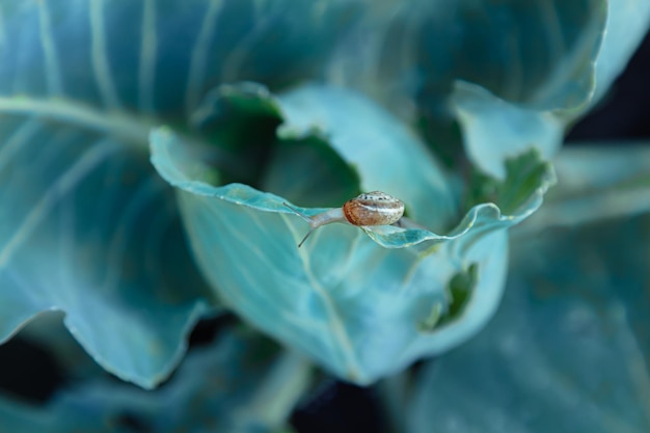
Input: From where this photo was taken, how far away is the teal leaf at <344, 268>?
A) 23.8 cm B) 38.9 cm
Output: A
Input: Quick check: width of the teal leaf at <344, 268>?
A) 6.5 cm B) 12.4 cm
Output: A
